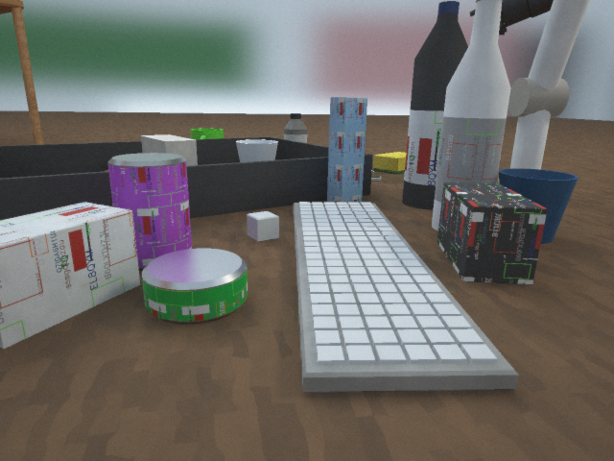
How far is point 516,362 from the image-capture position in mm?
286

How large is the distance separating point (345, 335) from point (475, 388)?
0.278ft

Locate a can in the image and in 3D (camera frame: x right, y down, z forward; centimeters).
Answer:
(153,201), at (-14.6, -2.8, 40.2)

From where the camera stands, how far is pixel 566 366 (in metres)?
0.28

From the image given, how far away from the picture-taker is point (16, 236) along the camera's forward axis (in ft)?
0.97

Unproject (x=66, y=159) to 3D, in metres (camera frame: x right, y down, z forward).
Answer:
(-0.484, -0.142, 0.848)

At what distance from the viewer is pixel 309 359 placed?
0.856ft

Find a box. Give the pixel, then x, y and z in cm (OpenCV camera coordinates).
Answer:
[346,149], at (6.3, -12.9, 67.0)

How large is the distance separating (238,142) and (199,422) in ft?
2.38

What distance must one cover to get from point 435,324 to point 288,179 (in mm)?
430

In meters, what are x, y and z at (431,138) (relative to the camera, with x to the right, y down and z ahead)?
(0.194, -0.143, 0.657)

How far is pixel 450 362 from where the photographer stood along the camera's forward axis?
26.0 cm

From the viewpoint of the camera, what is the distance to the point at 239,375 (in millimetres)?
268

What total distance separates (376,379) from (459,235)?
0.760 ft

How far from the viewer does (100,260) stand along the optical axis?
348 mm

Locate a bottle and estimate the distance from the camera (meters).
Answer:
(474, 109), 0.509 meters

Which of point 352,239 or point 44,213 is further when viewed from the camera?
point 352,239

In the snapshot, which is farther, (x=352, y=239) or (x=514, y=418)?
(x=352, y=239)

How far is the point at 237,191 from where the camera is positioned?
0.64 metres
